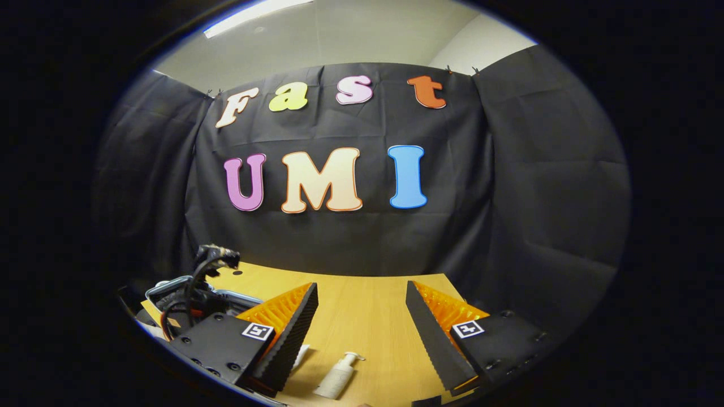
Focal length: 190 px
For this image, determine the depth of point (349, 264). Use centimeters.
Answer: I'd estimate 84.8 cm.
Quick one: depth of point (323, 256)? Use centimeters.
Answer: Approximately 84.6 cm.
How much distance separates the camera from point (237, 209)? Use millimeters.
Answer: 842 mm or so.
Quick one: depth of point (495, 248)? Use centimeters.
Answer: It's roughly 73.9 cm from the lens.
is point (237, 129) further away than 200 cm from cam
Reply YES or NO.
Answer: NO
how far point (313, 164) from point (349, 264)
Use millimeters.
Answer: Just about 576 mm.
